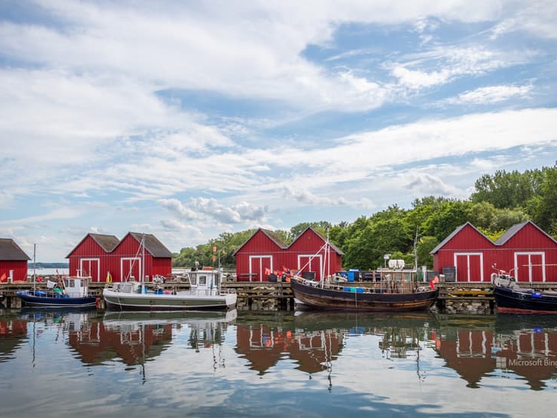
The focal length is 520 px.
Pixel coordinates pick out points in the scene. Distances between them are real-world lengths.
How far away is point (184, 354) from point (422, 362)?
8.66m

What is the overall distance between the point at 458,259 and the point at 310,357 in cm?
2633

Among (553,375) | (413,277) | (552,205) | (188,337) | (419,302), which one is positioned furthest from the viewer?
(552,205)

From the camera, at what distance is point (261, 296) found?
40351 millimetres

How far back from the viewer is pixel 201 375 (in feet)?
52.7

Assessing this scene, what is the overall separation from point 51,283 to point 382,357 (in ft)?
112

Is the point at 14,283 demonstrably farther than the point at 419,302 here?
Yes

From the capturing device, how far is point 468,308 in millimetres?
37272

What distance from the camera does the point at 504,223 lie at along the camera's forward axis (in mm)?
73528

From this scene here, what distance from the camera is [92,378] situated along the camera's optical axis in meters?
15.5

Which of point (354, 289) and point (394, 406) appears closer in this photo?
point (394, 406)

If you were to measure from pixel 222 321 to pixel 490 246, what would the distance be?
22.7 metres

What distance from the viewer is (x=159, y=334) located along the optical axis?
25.2m

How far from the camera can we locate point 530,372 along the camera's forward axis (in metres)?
16.6

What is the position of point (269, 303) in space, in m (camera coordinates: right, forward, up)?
(-0.71, 40.34, -7.30)

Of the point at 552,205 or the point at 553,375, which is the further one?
the point at 552,205

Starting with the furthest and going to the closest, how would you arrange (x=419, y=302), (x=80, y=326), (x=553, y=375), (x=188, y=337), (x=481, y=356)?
(x=419, y=302)
(x=80, y=326)
(x=188, y=337)
(x=481, y=356)
(x=553, y=375)

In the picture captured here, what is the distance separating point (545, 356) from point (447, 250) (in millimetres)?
23209

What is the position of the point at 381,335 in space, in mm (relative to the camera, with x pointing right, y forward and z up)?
(4866, 25057, -6017)

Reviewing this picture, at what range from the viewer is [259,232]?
46.1 metres

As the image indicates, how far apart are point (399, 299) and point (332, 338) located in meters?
14.1

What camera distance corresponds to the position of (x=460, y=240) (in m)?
42.0

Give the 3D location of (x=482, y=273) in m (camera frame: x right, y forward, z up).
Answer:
(15.78, 41.21, -5.05)
